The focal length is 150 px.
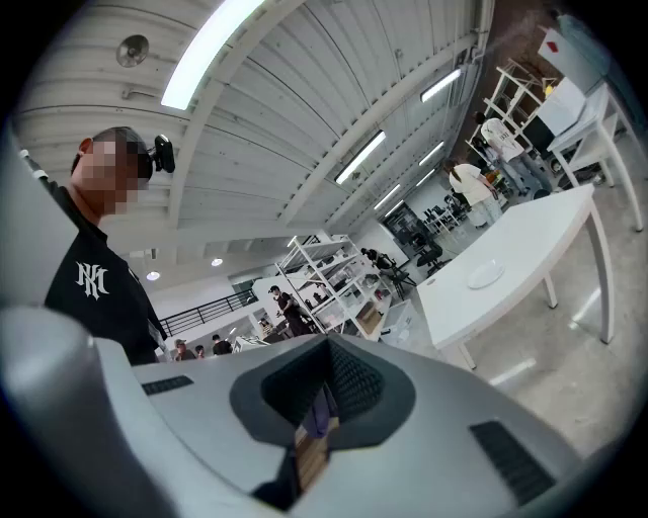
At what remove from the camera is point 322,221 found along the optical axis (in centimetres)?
473.2

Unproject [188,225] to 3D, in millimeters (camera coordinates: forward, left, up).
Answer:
(1710, 1947, 473)

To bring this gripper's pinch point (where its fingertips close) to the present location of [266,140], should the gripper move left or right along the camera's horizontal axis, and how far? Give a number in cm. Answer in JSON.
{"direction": "left", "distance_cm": 75.6}

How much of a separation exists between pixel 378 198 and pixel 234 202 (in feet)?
16.339

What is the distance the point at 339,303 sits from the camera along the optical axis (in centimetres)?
208.0

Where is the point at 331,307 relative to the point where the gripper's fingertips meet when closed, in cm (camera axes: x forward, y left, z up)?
(216.4, -9.4, -69.5)

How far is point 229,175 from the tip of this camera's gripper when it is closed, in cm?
234.0

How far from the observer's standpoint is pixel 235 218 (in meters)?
2.367

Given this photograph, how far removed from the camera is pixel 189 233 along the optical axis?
1.710 meters

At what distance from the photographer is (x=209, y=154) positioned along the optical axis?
1273mm

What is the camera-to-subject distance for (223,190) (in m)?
1.807

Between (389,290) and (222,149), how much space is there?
420.6 cm

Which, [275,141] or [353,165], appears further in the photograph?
[353,165]

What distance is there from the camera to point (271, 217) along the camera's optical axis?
119.28 inches

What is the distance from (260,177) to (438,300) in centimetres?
254.8

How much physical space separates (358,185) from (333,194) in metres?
1.004

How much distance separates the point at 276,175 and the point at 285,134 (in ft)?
2.261

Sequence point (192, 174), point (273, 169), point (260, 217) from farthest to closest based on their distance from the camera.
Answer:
point (260, 217)
point (273, 169)
point (192, 174)

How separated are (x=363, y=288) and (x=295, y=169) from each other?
310.6 cm

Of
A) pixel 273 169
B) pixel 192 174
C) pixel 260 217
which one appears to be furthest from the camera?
pixel 260 217

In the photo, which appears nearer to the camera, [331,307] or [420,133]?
[331,307]

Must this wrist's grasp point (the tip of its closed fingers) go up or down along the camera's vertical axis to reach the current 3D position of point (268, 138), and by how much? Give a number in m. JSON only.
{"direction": "up", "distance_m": 1.604}

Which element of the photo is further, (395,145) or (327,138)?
(395,145)

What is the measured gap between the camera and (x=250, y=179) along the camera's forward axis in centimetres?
197.8

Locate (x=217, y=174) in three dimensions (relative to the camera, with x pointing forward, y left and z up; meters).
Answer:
(1.554, 1.383, 1.069)

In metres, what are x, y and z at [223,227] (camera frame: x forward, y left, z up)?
(2.111, 1.614, 0.492)

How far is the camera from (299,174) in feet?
8.273
